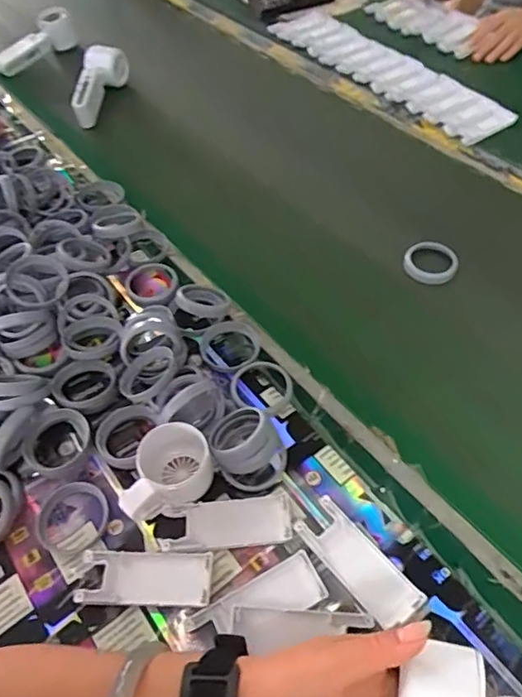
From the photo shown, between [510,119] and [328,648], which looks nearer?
[328,648]

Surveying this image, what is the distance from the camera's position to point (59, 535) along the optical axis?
45.3 centimetres

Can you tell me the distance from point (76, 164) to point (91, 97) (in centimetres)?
13.8

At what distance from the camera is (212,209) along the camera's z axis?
1.05 m

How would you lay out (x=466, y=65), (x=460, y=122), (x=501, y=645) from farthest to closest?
(x=466, y=65) → (x=460, y=122) → (x=501, y=645)

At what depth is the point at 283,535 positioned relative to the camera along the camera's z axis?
0.43 meters

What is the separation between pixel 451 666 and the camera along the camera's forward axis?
316 millimetres

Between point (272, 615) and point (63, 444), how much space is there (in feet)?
0.81

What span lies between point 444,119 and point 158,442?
61.0 cm

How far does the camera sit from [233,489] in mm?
458

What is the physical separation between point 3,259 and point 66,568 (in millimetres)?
358

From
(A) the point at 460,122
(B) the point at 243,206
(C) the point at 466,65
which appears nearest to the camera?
(A) the point at 460,122

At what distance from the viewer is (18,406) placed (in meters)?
0.48

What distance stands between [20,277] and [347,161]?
0.69 meters

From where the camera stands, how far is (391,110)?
797 mm

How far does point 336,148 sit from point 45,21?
633 millimetres

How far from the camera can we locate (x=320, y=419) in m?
0.49

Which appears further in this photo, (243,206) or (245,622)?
(243,206)

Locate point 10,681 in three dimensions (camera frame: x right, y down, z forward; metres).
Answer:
(-0.162, 0.215, 0.342)

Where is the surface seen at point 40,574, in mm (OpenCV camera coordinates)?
(-181, 185, 432)

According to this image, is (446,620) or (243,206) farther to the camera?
(243,206)

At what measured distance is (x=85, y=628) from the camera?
1.343ft

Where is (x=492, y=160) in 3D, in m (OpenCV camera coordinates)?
(0.315, -0.256, 0.713)
